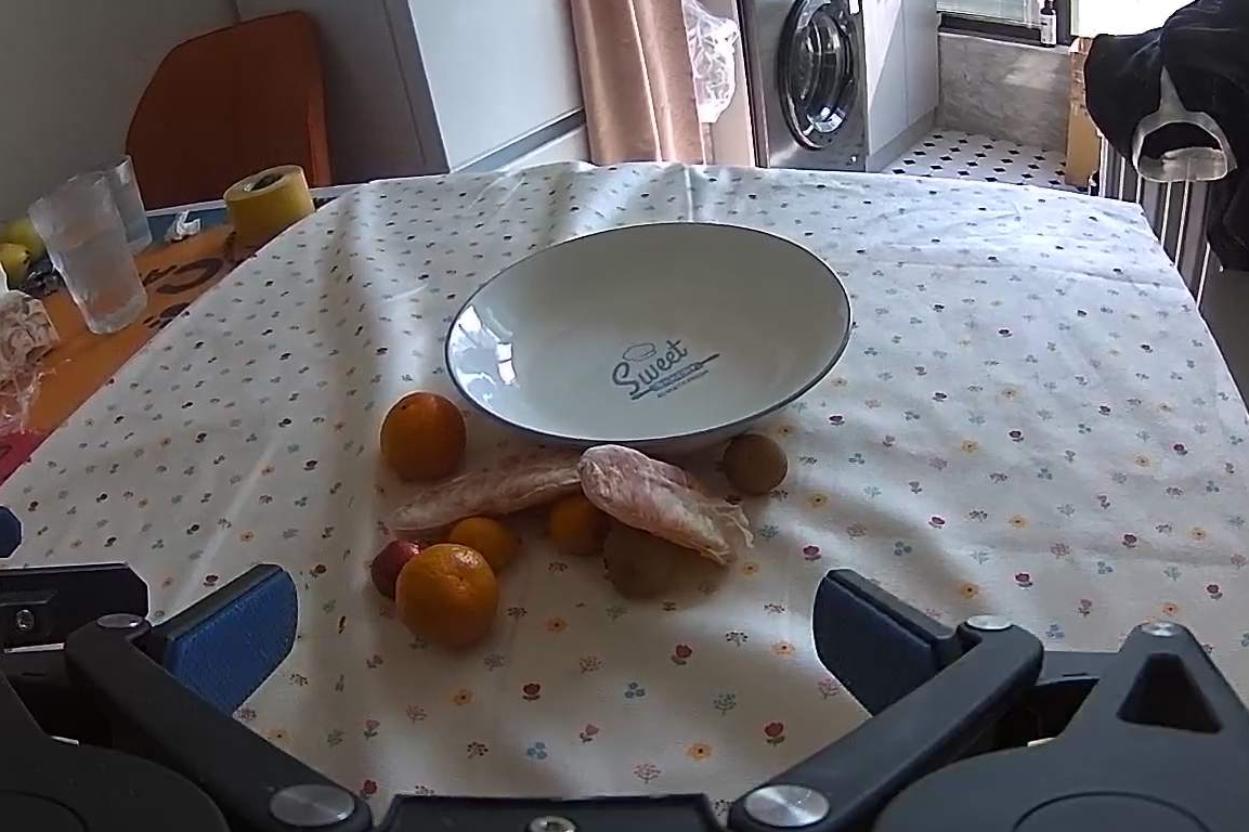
Prompt: Suppose a hand passes sideways just in front of the lens, blocking the kiwi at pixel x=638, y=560 later than the small red fruit at pixel x=392, y=560. From which side, right or left, did it enter?
Response: left

Prompt: Suppose the small red fruit at pixel x=392, y=560 gets towed away from the kiwi. Which side of the small red fruit at pixel x=392, y=560 is at the front, left or right?
Response: left

